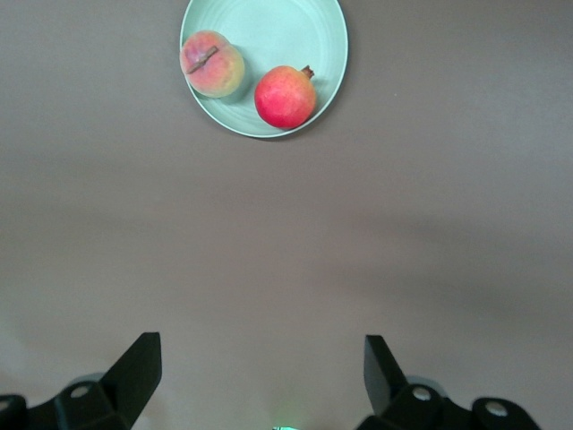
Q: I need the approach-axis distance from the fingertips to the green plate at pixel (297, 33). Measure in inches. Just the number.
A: 13.5
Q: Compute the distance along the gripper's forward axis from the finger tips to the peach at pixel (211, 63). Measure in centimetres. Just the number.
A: 30.0
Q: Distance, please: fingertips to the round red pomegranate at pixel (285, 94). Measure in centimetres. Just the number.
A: 34.7
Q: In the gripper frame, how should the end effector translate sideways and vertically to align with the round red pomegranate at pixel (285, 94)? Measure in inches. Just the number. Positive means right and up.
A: 0.4, 7.1
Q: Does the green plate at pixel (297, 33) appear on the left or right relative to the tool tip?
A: right
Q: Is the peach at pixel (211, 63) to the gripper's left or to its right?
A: left
